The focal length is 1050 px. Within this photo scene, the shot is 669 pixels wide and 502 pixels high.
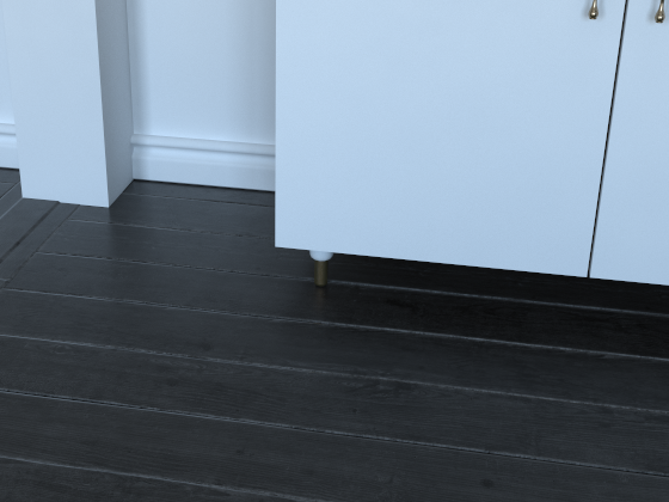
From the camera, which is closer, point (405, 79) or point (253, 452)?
point (253, 452)

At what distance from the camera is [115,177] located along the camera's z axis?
2.54m

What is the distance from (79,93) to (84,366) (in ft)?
2.54

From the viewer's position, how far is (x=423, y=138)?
193 cm

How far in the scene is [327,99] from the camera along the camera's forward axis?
75.9 inches

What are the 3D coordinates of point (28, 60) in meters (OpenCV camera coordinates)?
(-0.71, -0.44, 2.38)

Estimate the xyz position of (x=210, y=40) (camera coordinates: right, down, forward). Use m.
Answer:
(-0.30, -0.51, 2.50)

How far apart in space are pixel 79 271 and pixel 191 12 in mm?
696

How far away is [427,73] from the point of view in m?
1.88

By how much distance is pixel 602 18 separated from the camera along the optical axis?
70.4 inches

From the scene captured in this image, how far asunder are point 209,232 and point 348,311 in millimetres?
468

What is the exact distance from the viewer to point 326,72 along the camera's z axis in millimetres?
1905

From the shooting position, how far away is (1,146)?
2693mm

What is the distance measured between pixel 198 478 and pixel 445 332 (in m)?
0.62

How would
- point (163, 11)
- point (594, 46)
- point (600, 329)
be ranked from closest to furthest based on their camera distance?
point (594, 46), point (600, 329), point (163, 11)

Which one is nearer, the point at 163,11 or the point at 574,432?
the point at 574,432

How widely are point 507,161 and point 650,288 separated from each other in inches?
20.2

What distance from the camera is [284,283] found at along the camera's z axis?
2199mm

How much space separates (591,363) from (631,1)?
0.65 m

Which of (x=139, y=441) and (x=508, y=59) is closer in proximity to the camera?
(x=139, y=441)

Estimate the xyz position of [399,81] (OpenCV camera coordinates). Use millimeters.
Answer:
(117, -305, 1891)

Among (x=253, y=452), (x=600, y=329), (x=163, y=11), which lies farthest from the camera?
(x=163, y=11)

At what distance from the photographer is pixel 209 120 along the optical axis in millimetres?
2592
